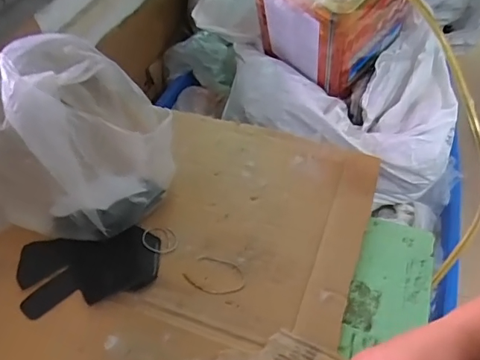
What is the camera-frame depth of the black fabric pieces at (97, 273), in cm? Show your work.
Edge pixels: (21, 289), (158, 254)
Real span parallel to the image plane ≈ 19.5 cm
Span in pixels = √((158 − 21)² + (289 − 254)²) = 141 px
Focal length ≈ 470 px
Depth = focal length × real span / span in pixels = 470 × 19.5 / 141 = 65.0 cm
